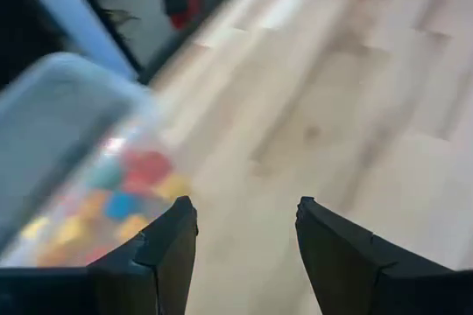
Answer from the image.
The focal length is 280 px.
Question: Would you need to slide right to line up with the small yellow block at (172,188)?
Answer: no

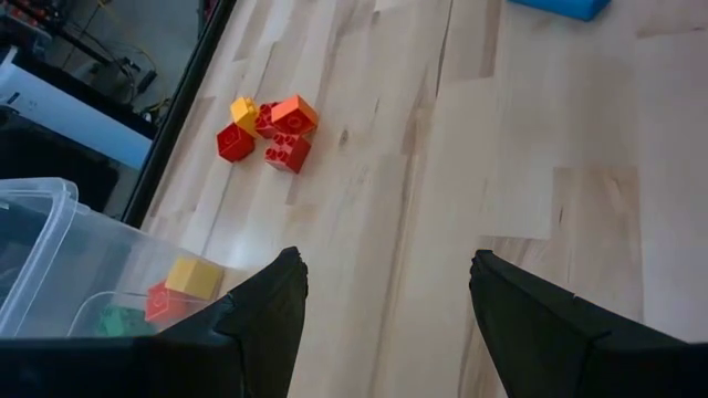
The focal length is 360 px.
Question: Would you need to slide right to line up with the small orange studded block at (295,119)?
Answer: no

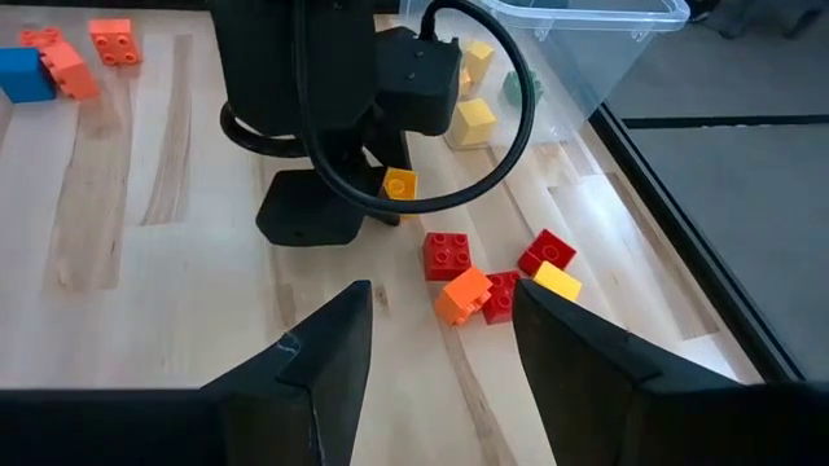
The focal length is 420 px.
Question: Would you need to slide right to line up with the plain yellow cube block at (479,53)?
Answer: yes

